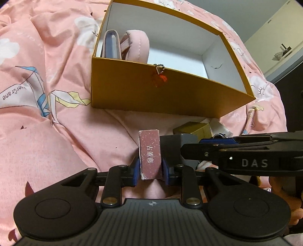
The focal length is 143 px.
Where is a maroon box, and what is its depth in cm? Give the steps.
Pixel: (150, 155)
Opposite edges: (148, 130), (152, 179)
Size in the image = √((152 − 148)² + (179 − 130)²) = 49 px
Physical size ≈ 4.8 cm
Depth = focal length × physical size ÷ size in the image = 143 × 4.8 ÷ 49 = 14.0 cm
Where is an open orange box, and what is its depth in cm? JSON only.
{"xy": [170, 94], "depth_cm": 19.7}
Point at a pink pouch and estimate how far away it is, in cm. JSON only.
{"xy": [136, 47], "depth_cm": 14.2}
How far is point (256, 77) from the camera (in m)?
0.431
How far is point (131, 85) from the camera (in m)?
0.170
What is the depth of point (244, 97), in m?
0.213
